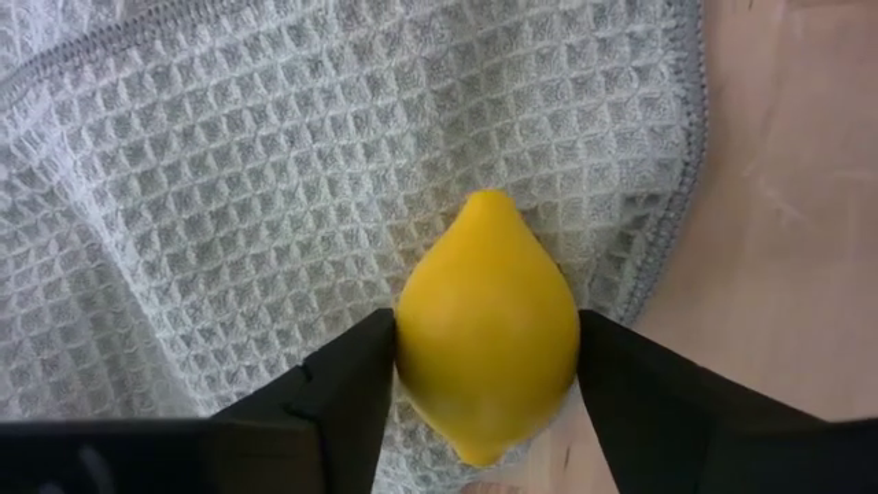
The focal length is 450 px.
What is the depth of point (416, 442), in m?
0.130
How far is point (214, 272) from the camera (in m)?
0.123
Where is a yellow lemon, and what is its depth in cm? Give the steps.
Position in the image: (487, 336)
Edge pixels: (428, 251), (544, 424)
Span in pixels = sqrt((544 - 428)^2 + (424 - 251)^2) = 208 px
True span: about 4.5 cm
Depth = focal length * true span / span in pixels = 450 * 4.5 / 208 = 9.7 cm
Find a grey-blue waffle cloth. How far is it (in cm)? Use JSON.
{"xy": [276, 206], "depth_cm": 12.1}
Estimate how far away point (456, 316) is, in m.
0.090
